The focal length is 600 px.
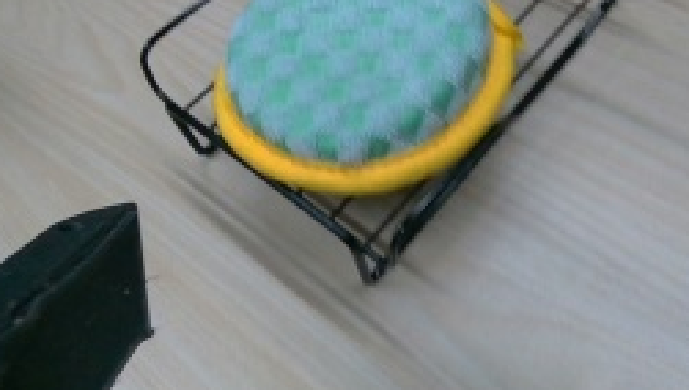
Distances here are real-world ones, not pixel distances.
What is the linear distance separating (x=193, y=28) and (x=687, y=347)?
0.288 m

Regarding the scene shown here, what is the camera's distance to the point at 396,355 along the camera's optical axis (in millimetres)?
231

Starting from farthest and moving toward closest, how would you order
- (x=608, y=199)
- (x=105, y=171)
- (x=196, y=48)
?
(x=196, y=48)
(x=105, y=171)
(x=608, y=199)

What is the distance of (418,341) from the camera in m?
0.232

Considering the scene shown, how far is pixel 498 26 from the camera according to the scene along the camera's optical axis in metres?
0.238

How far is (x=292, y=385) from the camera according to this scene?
23.2cm

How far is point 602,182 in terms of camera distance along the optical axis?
0.822 ft

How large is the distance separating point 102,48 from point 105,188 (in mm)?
97

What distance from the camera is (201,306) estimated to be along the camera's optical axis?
25.5 cm

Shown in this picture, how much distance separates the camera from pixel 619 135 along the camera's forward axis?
0.856ft

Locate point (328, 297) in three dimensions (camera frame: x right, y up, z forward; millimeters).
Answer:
(-6, -42, 247)

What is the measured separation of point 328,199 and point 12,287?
20.4 centimetres

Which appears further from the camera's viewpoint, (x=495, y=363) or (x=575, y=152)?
(x=575, y=152)

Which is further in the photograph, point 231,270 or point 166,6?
point 166,6

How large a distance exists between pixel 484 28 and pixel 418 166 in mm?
61

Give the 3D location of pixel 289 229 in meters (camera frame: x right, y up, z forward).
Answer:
(-0.024, -0.015, 0.266)

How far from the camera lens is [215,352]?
244 mm
